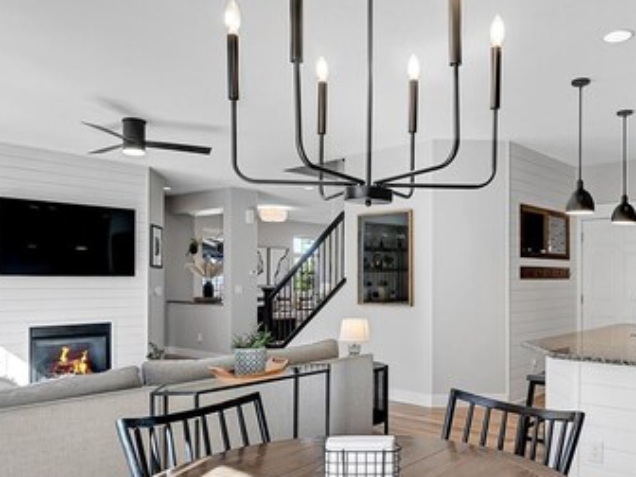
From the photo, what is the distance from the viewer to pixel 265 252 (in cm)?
1280

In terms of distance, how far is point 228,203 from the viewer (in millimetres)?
9378

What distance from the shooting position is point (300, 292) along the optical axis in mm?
8904

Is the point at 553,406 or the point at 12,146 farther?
the point at 12,146

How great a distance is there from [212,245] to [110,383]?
320 inches

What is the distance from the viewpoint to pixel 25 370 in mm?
6779

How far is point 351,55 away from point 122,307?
16.2ft

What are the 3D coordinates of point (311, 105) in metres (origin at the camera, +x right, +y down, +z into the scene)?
(-0.03, -1.06, 5.10)

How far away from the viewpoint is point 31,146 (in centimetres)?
701

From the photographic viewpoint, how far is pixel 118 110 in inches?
216

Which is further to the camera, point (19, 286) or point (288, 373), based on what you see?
point (19, 286)

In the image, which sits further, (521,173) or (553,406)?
(521,173)

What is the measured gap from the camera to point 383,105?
504 cm

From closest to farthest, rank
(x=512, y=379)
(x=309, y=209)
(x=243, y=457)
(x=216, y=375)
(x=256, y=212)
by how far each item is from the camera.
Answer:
(x=243, y=457), (x=216, y=375), (x=512, y=379), (x=256, y=212), (x=309, y=209)

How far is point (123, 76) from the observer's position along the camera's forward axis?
456cm

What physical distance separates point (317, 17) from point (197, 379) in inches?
81.9

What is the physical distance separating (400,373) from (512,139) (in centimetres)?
264

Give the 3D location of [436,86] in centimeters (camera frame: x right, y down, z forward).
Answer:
(88, -111, 455)

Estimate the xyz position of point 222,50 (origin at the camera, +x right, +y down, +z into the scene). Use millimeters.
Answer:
(-572, -1149, 3990)

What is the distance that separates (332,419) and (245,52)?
2461 mm

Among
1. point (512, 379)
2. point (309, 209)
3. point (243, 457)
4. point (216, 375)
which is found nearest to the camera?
point (243, 457)

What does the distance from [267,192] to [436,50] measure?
21.5 feet

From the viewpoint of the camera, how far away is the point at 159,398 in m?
3.11
